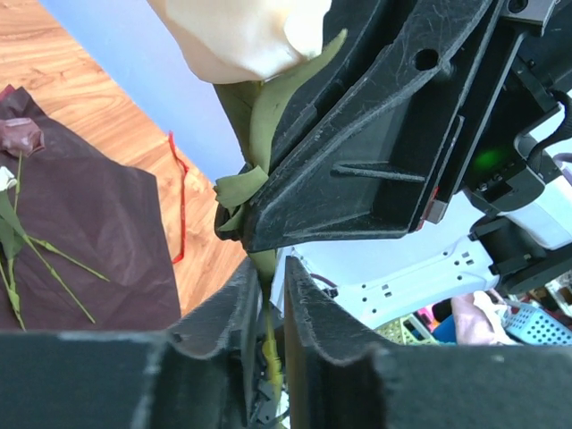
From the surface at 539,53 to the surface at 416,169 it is 4 inches.
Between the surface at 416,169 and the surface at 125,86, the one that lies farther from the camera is the surface at 125,86.
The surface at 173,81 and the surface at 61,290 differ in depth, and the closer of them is the surface at 61,290.
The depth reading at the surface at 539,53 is 8 inches.
